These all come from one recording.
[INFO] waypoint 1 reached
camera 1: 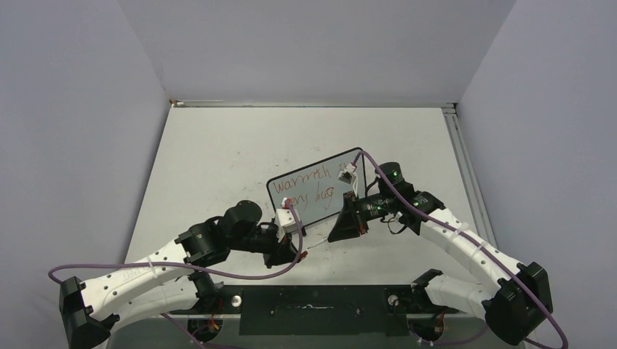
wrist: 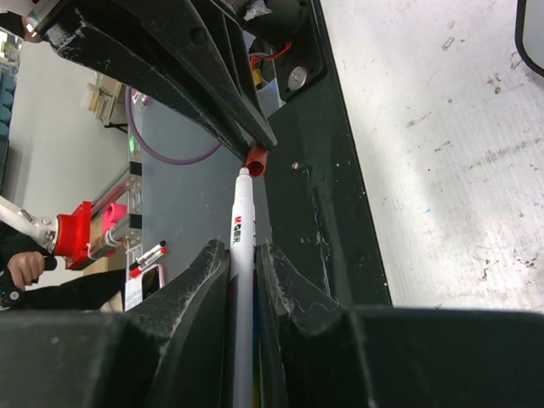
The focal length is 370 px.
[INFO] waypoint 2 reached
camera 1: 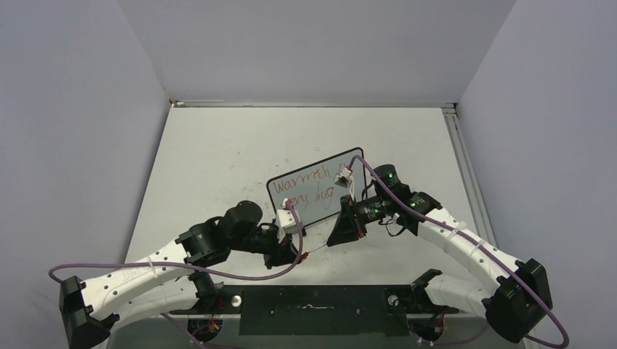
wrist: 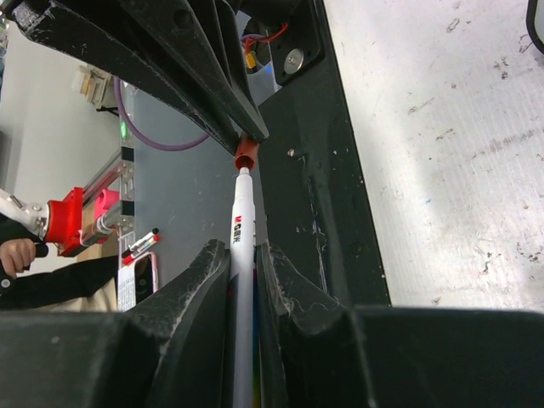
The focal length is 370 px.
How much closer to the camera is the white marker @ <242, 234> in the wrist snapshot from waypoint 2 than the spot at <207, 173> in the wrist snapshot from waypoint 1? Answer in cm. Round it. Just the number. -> 44
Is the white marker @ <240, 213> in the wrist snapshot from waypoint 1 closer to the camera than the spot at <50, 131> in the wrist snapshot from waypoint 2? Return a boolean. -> true
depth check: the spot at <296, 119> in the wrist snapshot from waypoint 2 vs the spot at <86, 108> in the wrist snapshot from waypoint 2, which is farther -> spot at <86, 108> in the wrist snapshot from waypoint 2
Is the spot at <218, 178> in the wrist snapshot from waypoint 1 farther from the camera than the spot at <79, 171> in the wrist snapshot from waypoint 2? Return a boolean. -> false
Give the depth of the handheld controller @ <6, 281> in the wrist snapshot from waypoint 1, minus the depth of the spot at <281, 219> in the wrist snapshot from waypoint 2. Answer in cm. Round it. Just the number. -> 28
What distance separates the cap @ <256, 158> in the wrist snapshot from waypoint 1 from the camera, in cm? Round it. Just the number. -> 21
